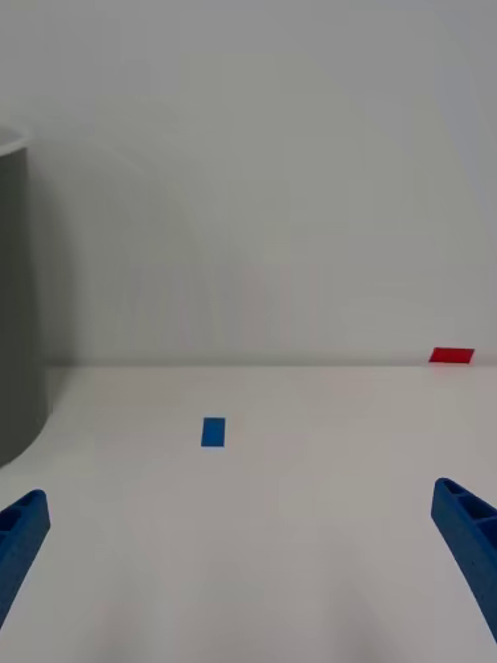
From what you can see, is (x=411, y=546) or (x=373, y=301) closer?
(x=411, y=546)

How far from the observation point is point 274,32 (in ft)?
1.287

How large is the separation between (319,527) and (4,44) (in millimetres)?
419

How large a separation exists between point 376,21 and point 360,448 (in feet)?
1.076

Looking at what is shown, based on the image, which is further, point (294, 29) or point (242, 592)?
point (294, 29)

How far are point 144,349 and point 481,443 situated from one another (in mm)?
325

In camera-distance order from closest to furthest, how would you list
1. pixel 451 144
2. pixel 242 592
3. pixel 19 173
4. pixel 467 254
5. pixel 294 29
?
1. pixel 242 592
2. pixel 19 173
3. pixel 294 29
4. pixel 451 144
5. pixel 467 254

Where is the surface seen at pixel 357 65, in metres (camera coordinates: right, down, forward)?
(0.083, -0.204, 0.406)

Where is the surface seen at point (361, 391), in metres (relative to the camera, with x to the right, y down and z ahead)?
(0.108, 0.058, 0.500)

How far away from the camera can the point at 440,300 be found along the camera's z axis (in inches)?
20.28

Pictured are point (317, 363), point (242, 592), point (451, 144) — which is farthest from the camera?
point (317, 363)

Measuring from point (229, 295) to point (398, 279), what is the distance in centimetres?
16.2

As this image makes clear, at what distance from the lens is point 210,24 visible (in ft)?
1.271

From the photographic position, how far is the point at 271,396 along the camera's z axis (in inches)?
19.17

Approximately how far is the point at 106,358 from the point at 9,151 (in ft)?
0.833

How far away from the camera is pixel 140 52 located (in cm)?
39.4

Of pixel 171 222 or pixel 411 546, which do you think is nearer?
pixel 411 546

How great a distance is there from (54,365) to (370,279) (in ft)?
1.067

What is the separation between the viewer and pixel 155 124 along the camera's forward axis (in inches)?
16.55

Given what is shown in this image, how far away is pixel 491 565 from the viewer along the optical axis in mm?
112

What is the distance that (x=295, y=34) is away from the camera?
1.291 feet

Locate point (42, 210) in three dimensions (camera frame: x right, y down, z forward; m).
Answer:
(-0.178, -0.105, 0.450)

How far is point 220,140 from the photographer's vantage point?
0.429 m
